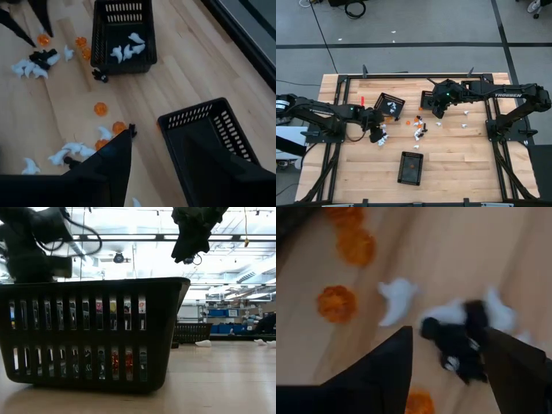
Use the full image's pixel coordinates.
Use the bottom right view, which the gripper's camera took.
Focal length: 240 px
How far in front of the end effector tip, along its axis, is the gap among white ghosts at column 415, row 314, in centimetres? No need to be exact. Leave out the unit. 5
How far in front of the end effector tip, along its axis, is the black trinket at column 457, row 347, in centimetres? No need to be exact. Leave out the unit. 3
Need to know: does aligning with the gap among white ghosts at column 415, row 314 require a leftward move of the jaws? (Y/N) Y
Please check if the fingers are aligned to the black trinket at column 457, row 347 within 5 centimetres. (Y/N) Y
